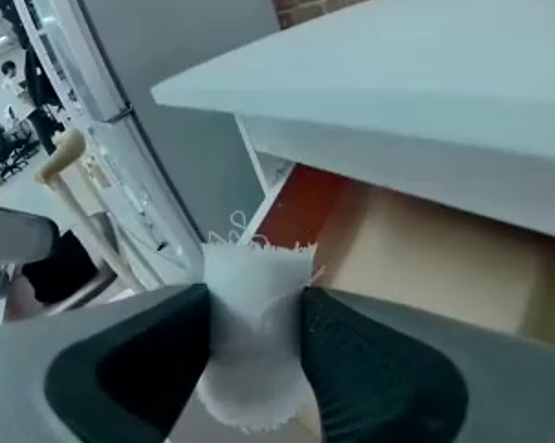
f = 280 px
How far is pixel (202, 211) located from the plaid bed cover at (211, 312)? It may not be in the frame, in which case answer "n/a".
n/a
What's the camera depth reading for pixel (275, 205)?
roughly 0.29 m
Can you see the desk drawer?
yes
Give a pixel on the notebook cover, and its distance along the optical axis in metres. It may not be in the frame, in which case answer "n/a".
n/a
